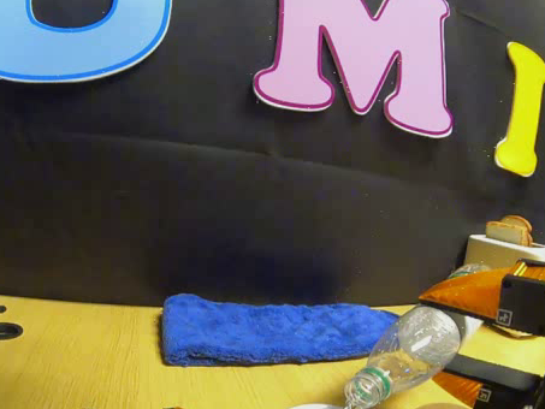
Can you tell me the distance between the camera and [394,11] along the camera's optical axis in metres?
0.503

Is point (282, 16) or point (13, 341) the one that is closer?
point (13, 341)

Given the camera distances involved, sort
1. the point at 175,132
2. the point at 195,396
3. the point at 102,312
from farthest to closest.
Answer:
the point at 102,312, the point at 175,132, the point at 195,396

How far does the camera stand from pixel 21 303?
1.491 ft

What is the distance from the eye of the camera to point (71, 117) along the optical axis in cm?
39.3

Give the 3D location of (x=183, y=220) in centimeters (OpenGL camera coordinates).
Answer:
(-11.5, -2.4, -48.4)

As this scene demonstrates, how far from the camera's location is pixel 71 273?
18.61 inches

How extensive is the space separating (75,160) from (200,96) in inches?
7.02

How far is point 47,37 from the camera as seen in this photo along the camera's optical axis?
0.341 m

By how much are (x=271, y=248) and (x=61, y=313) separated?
31.7 cm

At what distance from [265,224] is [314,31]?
0.998ft

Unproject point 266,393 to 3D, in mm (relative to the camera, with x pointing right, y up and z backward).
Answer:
(9, -214, -349)

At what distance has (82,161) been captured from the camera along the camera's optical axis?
1.367 ft

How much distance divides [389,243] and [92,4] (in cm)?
55.9

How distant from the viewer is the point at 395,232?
1.939 feet

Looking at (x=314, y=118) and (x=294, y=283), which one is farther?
(x=294, y=283)

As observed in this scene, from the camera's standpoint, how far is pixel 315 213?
53.6 cm

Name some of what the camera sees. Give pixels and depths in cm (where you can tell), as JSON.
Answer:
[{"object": "folded blue towel", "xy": [277, 330], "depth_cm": 48.8}, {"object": "tilted bottle", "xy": [400, 355]}]
